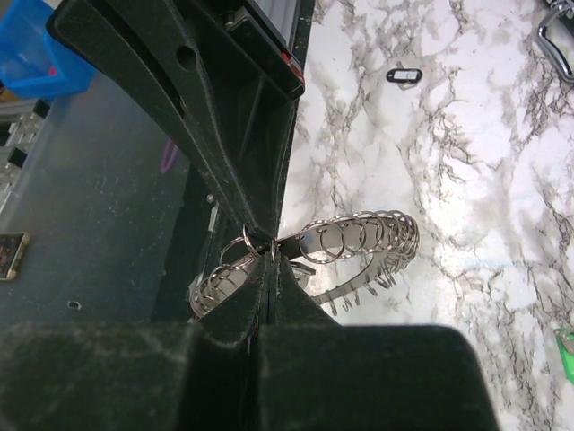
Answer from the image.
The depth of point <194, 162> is 153 mm.
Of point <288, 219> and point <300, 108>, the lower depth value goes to point <288, 219>.
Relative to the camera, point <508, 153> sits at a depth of 398 mm.
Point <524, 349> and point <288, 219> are 279 mm apart.
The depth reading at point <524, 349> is 320 mm.
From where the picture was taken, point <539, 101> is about 411 mm away.
